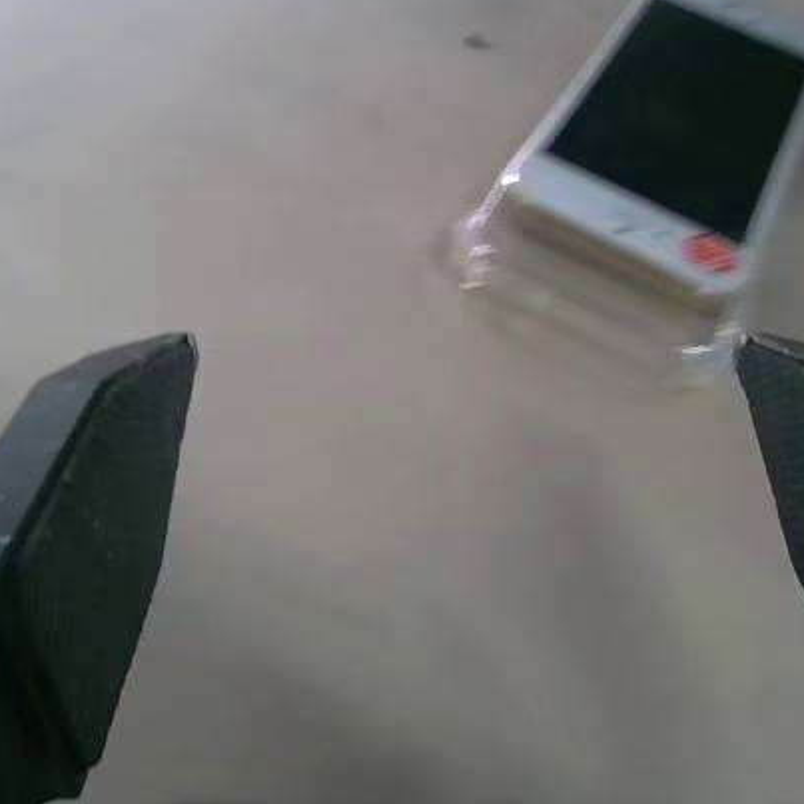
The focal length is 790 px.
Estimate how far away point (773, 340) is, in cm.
9.2
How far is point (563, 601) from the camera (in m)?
0.117
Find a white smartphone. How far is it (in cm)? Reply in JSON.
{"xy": [663, 158], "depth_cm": 18.4}
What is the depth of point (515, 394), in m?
0.147
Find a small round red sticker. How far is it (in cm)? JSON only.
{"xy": [707, 252], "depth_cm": 16.7}
